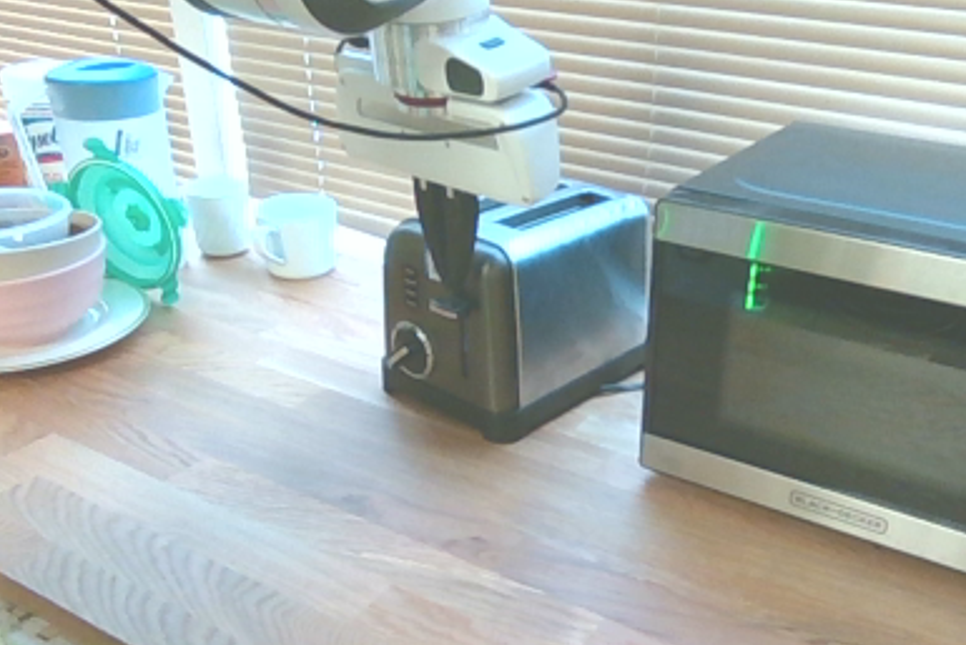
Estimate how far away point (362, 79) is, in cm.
74.5
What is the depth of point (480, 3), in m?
0.670
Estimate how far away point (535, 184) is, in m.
0.692
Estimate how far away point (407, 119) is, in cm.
74.0
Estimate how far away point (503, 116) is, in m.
0.668
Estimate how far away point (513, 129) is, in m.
0.669
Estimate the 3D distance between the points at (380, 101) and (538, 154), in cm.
14.7
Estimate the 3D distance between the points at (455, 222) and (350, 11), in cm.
21.0
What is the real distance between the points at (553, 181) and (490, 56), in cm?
9.5
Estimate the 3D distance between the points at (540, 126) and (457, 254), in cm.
14.3
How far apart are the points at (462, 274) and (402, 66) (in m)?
0.179
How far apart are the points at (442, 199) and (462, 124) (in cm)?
7.4
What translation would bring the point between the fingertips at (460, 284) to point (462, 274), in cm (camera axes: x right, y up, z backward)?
0.4, 0.6, 1.8
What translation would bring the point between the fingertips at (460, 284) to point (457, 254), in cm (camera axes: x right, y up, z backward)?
0.1, 1.9, 3.4
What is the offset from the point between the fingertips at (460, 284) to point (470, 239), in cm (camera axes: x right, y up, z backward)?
1.1, 3.1, 3.3
